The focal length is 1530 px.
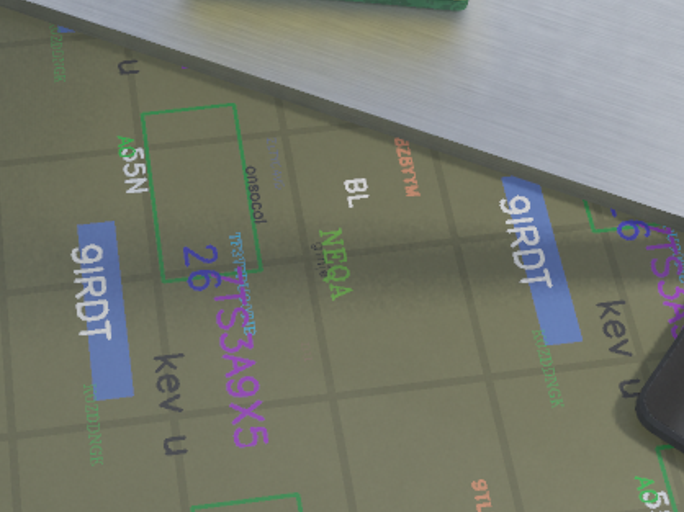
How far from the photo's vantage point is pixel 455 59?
58.4 cm

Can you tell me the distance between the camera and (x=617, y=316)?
1.791 ft

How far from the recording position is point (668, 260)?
1.832ft

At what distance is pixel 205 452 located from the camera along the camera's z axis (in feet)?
1.673

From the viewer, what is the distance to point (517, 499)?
51.0cm

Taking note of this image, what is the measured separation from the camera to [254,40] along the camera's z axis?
583mm

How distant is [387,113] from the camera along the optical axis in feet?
1.870

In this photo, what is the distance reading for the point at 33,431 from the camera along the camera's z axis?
20.05 inches
